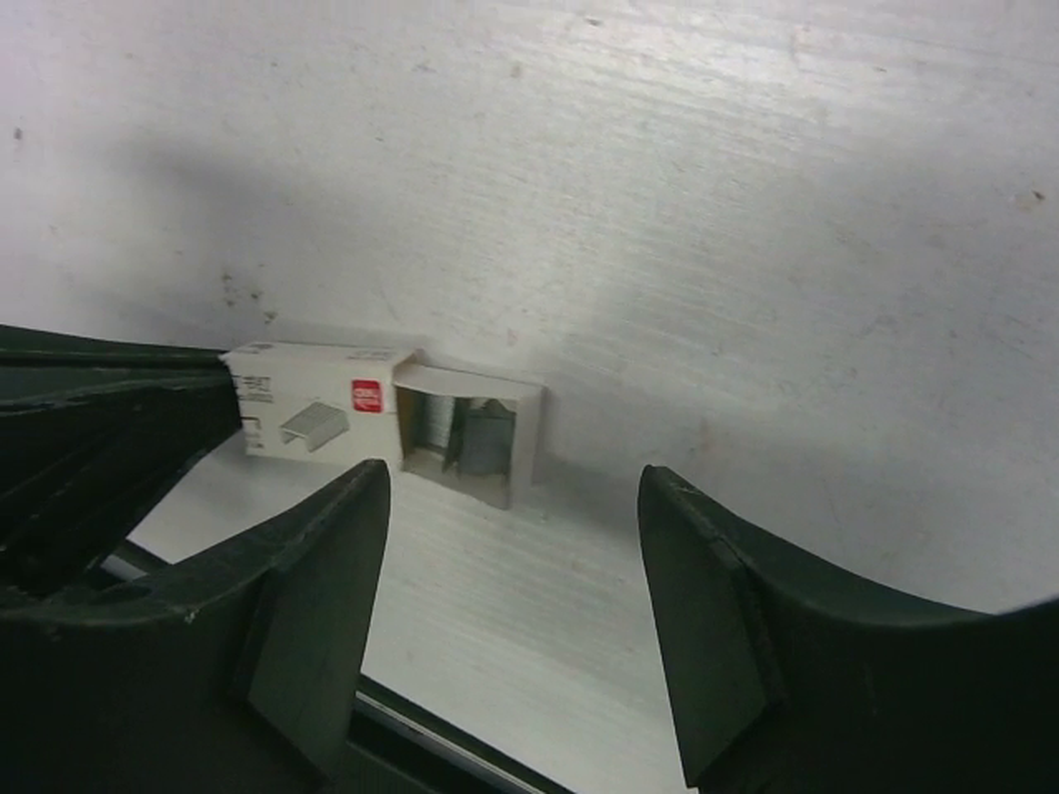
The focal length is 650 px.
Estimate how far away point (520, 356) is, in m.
0.166
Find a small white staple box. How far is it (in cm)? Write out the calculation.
Position in the image: (325, 404)
Endpoints: (234, 381), (535, 445)
Span in the image = sqrt((535 - 234)^2 + (445 - 381)^2) = 308 px
Actual span: about 8.5 cm
Distance = focal length * actual span / span in the image = 650 * 8.5 / 308 = 17.9 cm
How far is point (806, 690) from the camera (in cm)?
6.4
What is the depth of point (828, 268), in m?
0.133
